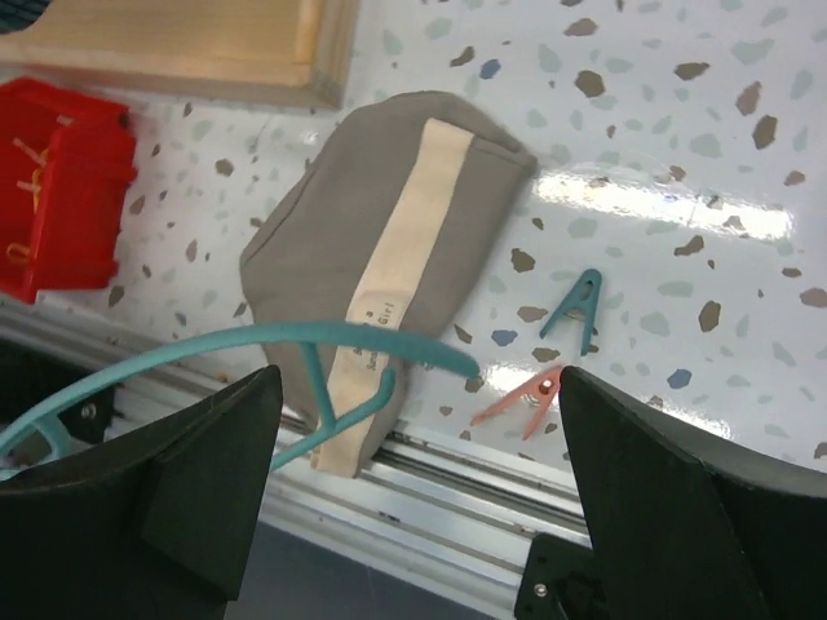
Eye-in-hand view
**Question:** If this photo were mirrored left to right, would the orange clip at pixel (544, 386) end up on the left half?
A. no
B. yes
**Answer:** B

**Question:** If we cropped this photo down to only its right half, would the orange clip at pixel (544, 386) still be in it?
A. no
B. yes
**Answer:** B

